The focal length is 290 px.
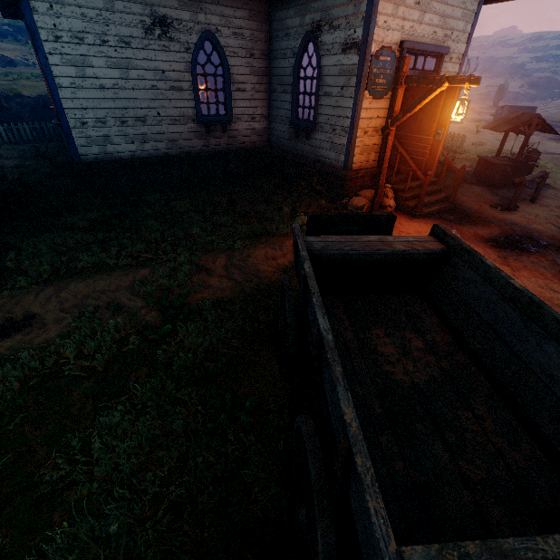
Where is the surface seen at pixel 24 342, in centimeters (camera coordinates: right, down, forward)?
(-330, 80, 374)

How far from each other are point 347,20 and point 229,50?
11.8 ft

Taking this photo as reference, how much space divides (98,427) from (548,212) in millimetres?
11619

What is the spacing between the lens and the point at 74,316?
4.18 metres

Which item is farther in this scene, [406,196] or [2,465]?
[406,196]

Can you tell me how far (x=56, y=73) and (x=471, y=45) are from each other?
109m

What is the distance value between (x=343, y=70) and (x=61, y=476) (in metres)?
8.79

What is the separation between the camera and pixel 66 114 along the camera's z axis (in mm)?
7109

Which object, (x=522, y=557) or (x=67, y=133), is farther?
(x=67, y=133)

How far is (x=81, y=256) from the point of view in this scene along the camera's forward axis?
543 cm

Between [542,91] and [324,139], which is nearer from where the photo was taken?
[324,139]

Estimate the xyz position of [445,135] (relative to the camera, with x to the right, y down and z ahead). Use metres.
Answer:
(3.86, -3.38, 6.77)

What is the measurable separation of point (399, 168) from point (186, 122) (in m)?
6.32

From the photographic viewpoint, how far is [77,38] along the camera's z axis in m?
6.60

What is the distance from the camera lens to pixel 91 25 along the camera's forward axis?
6.62m

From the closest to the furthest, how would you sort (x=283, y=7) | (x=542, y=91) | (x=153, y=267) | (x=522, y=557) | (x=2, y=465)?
(x=522, y=557) < (x=2, y=465) < (x=153, y=267) < (x=283, y=7) < (x=542, y=91)

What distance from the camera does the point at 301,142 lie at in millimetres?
8976

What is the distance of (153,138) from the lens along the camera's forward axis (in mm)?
8383

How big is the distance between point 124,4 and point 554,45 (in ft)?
308

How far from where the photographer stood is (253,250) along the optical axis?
599 centimetres

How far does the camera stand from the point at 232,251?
592cm

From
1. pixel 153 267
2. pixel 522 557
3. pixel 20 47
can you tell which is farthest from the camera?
pixel 20 47

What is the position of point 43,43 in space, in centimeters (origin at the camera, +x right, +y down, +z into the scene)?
(-519, -522, 636)
